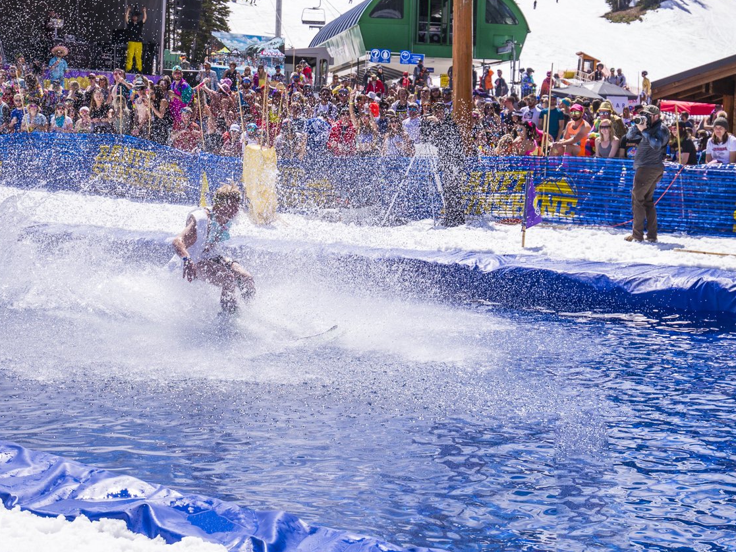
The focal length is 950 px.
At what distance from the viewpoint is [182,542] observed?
393cm

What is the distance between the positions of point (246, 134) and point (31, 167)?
4.33 m

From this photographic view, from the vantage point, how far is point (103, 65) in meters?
31.4

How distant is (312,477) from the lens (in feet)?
18.2

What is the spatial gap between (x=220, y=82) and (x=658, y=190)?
9376mm

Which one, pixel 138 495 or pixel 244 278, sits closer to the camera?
pixel 138 495

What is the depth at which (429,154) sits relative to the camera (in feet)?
49.1

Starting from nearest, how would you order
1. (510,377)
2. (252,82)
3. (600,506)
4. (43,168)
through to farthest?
(600,506)
(510,377)
(43,168)
(252,82)

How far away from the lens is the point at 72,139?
1700 cm

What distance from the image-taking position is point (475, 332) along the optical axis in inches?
381

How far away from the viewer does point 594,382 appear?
786 centimetres

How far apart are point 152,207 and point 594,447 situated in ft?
36.7

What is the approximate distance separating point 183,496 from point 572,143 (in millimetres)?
12386

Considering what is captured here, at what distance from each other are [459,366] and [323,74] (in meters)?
35.0

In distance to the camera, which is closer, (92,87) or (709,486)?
(709,486)

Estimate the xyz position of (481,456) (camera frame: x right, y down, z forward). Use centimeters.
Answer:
(71, 113, 601)

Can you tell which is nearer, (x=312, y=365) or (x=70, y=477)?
(x=70, y=477)

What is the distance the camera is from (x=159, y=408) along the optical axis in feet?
22.3

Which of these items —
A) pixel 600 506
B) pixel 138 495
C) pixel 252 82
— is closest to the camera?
pixel 138 495

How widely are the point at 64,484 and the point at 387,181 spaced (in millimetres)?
11094

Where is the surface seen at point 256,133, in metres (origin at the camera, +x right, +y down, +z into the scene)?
(-1.95, -2.49, 16.52)

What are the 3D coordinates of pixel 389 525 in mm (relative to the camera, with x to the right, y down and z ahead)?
(107, 1281, 4933)

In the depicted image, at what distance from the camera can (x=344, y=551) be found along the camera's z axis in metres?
3.90
